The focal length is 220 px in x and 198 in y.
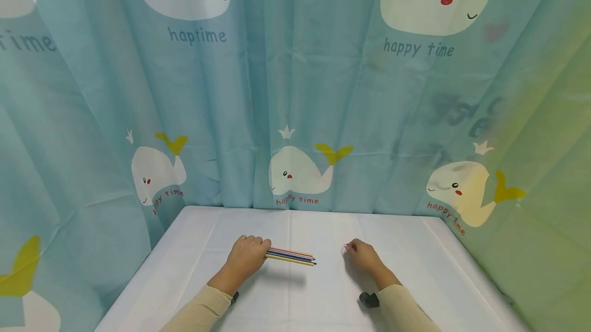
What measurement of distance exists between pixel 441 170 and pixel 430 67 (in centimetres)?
38.4

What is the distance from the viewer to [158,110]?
0.636 metres

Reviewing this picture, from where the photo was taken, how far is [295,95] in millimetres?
590

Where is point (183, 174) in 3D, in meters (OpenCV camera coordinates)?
(-0.394, 0.036, 0.762)

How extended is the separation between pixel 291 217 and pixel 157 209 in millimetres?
468

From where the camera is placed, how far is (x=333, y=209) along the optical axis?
83.5cm

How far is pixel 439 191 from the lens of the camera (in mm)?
774

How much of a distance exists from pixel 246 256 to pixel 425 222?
0.658 metres

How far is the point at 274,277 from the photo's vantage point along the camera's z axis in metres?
0.595

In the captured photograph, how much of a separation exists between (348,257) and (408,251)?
0.207 m

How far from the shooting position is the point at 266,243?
1.798ft

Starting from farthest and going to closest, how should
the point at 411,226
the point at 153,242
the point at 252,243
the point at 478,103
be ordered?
1. the point at 411,226
2. the point at 153,242
3. the point at 478,103
4. the point at 252,243

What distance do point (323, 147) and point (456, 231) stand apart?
0.568 metres

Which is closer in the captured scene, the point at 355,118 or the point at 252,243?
the point at 252,243

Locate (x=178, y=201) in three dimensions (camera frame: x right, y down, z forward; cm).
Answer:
(-44.8, 15.4, 83.1)

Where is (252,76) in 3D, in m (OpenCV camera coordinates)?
(-0.113, -0.257, 0.570)

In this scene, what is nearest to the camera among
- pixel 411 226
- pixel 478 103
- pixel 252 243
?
pixel 252 243

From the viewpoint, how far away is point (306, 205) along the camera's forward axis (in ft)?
2.731

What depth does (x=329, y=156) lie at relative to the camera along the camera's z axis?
0.684 meters

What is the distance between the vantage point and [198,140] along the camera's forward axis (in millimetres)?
668

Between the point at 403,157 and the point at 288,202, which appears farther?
the point at 288,202

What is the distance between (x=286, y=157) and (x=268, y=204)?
0.736 ft

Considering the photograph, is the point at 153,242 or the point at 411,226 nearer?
the point at 153,242
